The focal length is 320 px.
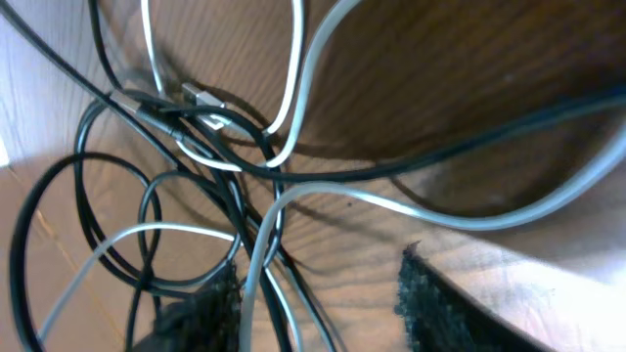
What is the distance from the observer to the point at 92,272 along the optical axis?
0.61 meters

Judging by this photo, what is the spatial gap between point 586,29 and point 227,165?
0.13m

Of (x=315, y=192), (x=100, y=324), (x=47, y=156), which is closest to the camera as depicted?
(x=315, y=192)

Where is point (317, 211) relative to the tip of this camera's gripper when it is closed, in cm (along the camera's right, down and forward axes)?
(0.3, -1.8, 4.5)

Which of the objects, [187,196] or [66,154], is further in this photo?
[66,154]

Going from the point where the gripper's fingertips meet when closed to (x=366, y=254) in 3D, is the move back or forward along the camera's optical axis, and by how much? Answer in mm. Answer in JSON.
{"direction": "forward", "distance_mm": 37}

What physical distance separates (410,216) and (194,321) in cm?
7.6

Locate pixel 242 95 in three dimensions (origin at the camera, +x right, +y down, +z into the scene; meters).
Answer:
(-0.030, -0.035, 0.140)

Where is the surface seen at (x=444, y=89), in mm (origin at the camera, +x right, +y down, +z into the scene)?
(37, -24, 88)

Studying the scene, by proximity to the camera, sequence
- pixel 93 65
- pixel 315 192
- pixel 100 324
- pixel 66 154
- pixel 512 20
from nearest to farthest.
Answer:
pixel 512 20 → pixel 315 192 → pixel 93 65 → pixel 66 154 → pixel 100 324

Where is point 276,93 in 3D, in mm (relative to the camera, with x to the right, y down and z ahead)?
(-13, -32, 127)

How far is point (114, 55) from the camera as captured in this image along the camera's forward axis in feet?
0.65

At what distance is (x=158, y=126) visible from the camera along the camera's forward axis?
151 millimetres

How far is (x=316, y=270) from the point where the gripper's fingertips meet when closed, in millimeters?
64

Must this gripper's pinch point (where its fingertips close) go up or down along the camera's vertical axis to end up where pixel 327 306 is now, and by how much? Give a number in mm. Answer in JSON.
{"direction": "down", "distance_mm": 34}

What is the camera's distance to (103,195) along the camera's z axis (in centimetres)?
34.5

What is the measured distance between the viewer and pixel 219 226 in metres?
0.20

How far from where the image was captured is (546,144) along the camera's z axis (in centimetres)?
7.8

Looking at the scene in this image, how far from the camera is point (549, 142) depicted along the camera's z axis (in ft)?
0.25

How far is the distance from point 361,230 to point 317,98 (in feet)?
0.18

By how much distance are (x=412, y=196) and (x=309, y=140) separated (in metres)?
0.04

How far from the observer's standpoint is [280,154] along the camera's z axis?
13.5cm

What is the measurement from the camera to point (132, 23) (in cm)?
17.1

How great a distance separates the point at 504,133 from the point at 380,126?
1.42 inches

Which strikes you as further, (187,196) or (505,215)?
(187,196)

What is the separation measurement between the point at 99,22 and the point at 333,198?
0.600 feet
